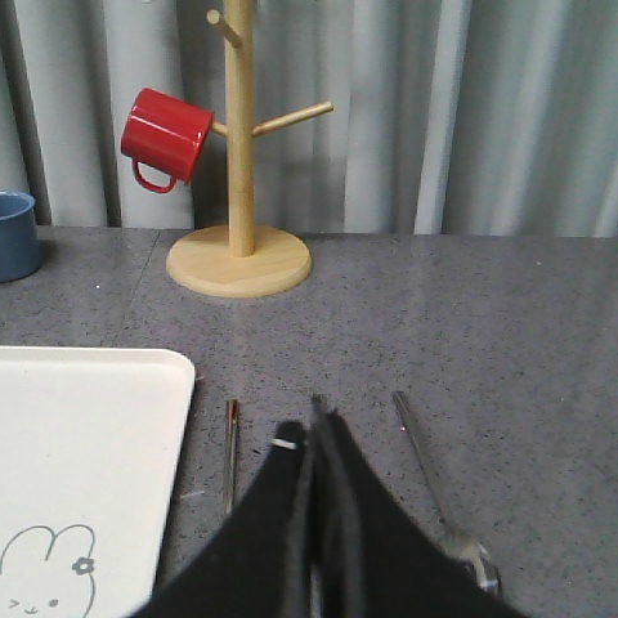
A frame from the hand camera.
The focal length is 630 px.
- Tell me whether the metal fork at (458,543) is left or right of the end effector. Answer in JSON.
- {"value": "right"}
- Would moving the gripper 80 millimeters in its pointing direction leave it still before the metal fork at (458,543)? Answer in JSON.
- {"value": true}
